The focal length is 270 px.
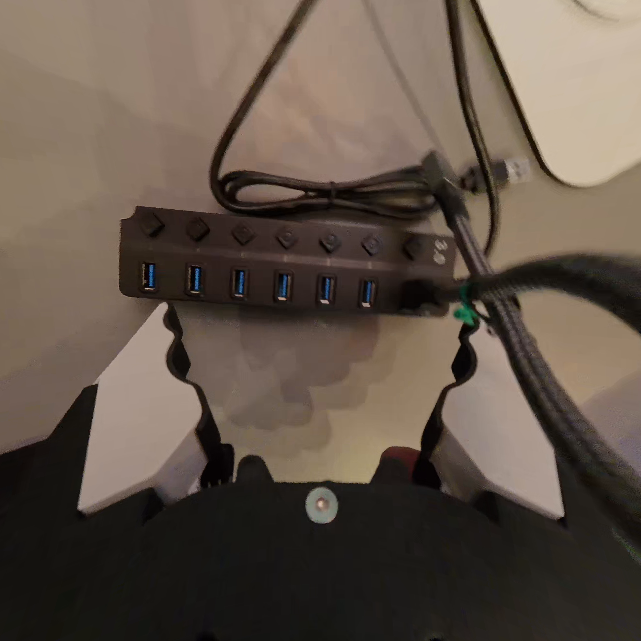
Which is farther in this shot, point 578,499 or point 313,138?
point 313,138

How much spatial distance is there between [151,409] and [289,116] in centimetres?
16.1

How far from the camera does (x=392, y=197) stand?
0.513 feet

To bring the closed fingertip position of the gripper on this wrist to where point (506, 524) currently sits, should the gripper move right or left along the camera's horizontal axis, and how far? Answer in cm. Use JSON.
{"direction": "right", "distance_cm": 3.5}

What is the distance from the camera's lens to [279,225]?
0.14 metres

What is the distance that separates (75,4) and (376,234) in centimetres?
19.3

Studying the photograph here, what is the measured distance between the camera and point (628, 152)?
15.9cm

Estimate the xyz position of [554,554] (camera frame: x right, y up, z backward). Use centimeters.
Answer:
(4.1, -4.1, -4.7)

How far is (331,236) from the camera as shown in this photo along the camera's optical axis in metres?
0.14

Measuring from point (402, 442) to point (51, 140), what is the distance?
26.6 cm

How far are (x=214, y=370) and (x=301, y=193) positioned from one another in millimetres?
117

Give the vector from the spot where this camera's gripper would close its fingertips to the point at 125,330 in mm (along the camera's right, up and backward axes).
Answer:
(-114, -20, -4)

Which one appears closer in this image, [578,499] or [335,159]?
[578,499]

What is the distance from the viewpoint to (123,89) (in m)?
0.14

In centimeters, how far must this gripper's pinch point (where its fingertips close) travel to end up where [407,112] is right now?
11.5

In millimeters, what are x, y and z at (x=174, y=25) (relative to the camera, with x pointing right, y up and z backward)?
(-77, 155, -141)

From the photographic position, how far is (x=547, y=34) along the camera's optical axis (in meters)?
0.15

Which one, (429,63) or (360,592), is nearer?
(360,592)

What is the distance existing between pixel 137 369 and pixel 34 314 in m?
0.13

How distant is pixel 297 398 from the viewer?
0.17 metres

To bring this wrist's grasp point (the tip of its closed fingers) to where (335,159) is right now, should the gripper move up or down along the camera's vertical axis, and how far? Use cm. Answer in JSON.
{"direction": "up", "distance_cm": 7.8}

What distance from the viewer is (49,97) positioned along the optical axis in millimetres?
141

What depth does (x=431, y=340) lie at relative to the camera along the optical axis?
0.556 feet

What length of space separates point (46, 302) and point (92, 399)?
12.5 cm

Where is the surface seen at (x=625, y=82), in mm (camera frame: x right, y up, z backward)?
(175, 137, -154)
